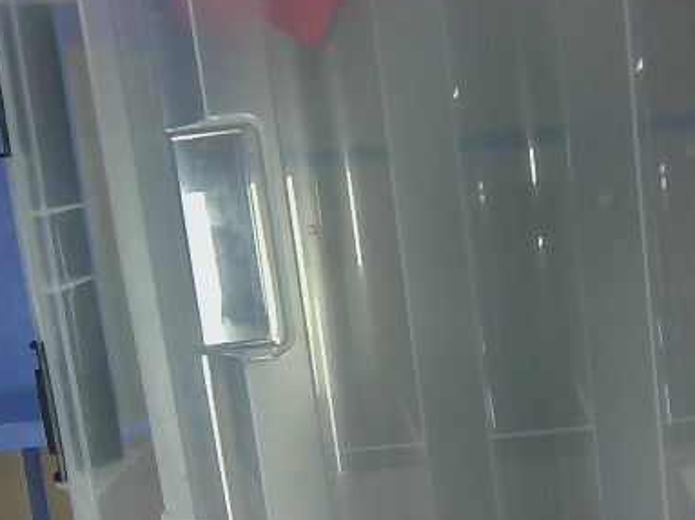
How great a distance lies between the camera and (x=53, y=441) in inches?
12.39

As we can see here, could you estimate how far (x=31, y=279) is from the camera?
0.297 m

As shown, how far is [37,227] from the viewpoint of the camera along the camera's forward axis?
29.5 cm

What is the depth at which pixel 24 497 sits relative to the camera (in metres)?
0.504

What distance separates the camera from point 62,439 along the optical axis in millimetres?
305

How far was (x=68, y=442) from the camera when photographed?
30.4cm

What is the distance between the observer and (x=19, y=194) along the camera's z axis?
0.294 m

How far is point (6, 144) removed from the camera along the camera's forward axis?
0.293m
